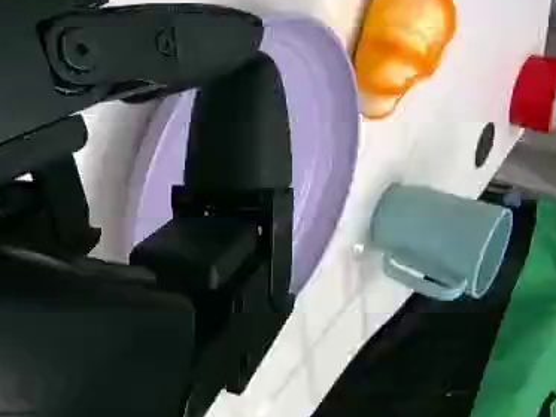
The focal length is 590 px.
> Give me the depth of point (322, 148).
0.39 metres
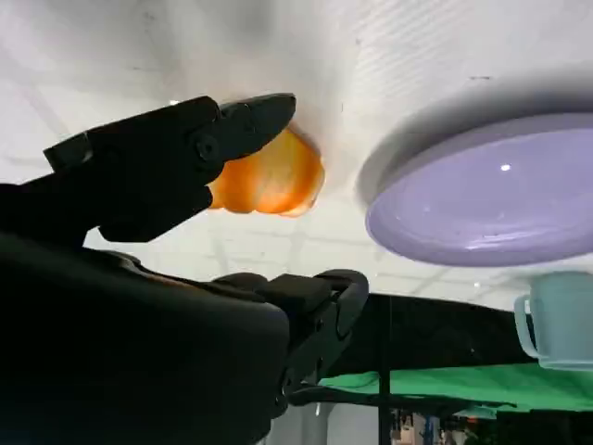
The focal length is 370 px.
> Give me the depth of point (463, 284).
0.47 metres
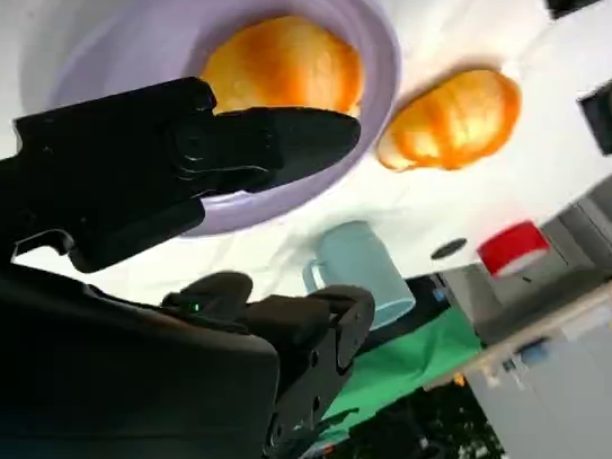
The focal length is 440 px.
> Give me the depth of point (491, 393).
2.55 metres
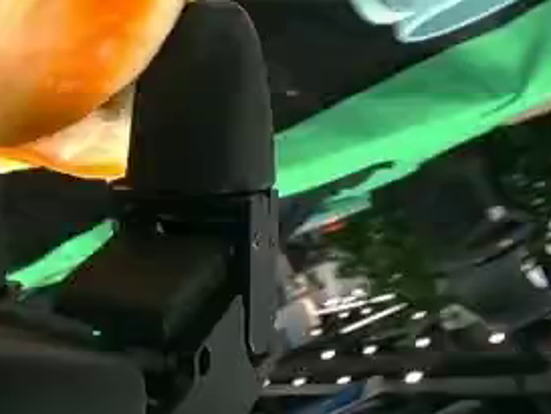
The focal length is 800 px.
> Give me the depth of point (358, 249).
4.23 metres
